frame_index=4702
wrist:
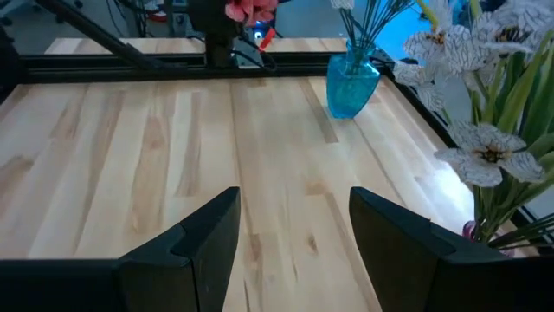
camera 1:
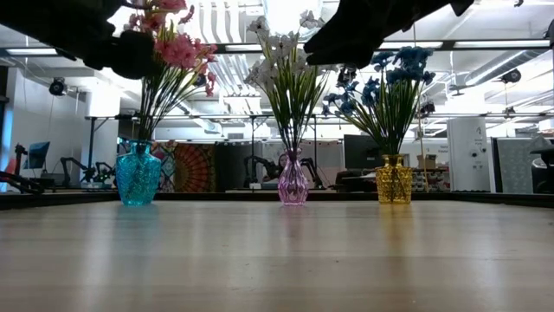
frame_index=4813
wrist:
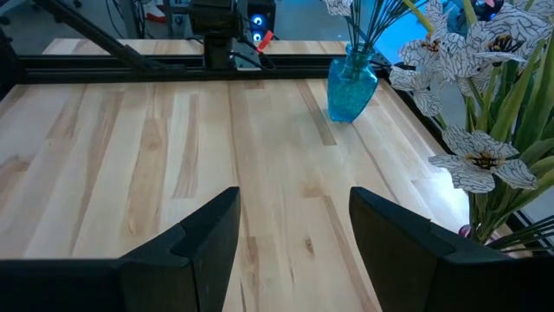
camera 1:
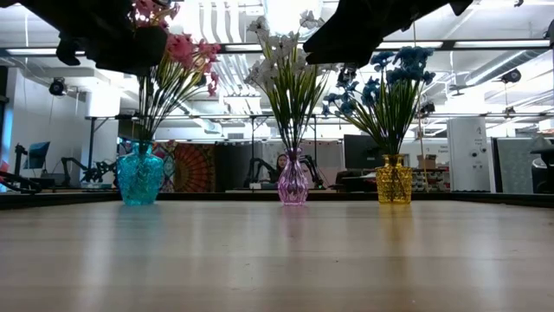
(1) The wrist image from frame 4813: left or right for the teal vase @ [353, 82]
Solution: Right.
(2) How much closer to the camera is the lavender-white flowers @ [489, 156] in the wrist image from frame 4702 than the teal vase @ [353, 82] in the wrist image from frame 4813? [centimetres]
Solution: 33.3 cm.
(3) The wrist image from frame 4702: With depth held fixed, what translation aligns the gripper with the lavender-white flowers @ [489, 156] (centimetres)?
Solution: Right by 7.6 cm, then up by 1.5 cm.
